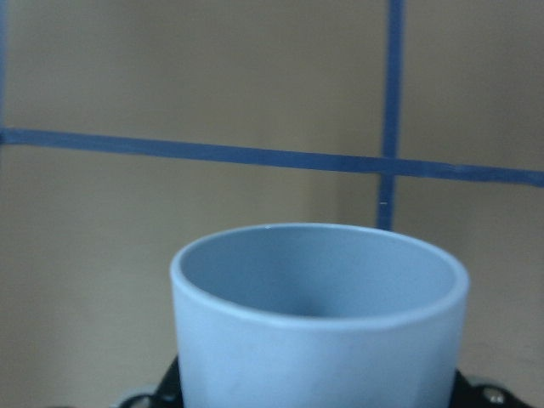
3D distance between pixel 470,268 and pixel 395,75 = 126 mm
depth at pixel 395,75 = 238 mm
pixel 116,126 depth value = 239 mm
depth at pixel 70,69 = 238 mm
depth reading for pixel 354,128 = 239 mm
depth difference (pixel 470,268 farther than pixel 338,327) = 147 mm
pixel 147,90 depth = 238 mm
